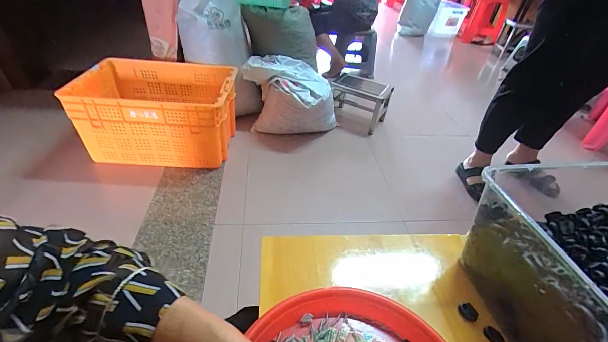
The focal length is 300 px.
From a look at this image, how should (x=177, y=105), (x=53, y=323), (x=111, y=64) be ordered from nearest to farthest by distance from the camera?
(x=53, y=323) → (x=177, y=105) → (x=111, y=64)

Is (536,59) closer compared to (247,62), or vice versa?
(536,59)

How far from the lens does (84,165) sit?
151.1 centimetres

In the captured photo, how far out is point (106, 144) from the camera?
47.13 inches

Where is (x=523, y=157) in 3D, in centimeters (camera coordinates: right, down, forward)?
(114.3, -7.0, 156.8)

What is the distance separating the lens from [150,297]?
0.253 meters

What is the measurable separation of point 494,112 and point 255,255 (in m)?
1.148

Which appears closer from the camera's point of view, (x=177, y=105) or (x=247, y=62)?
(x=177, y=105)

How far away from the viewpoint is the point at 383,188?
6.261 ft

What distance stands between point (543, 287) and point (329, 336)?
0.217 meters

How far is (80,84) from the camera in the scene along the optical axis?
45.16 inches

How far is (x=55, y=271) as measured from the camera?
0.832 ft

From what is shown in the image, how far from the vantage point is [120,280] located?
0.259 metres

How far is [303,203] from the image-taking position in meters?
2.041

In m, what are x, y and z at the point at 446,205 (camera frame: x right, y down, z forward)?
(0.804, 0.194, 1.694)

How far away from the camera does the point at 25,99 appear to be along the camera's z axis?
1621mm

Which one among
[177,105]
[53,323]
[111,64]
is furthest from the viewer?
[111,64]

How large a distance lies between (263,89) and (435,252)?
3.972 ft

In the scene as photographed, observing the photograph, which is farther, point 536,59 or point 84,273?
point 536,59

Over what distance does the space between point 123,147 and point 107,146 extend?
0.058 m

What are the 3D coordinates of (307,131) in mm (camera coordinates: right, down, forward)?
(17, -203, 1542)

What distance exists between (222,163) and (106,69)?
0.671m

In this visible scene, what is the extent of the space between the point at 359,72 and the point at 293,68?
43.97 inches
